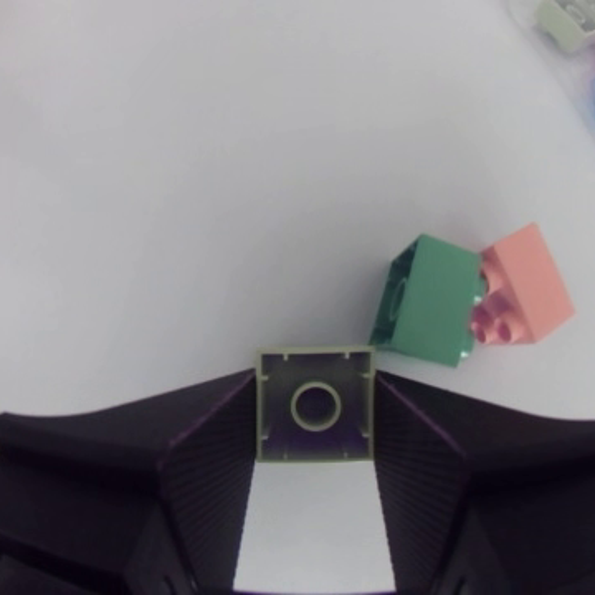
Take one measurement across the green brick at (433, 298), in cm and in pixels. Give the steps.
True size ≈ 3.1 cm
Edges: (418, 357), (448, 243)
Size in the image = √((448 - 418)² + (357 - 243)²) = 118 px
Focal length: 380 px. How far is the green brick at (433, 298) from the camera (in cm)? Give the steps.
Distance from the camera = focal length · true size / size in the image = 380 · 3.1 / 118 = 10.0 cm
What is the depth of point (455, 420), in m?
0.056
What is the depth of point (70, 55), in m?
0.135
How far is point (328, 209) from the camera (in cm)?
12.7
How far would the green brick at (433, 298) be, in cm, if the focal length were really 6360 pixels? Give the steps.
Distance from the camera = focal length · true size / size in the image = 6360 · 3.1 / 118 = 167.1 cm
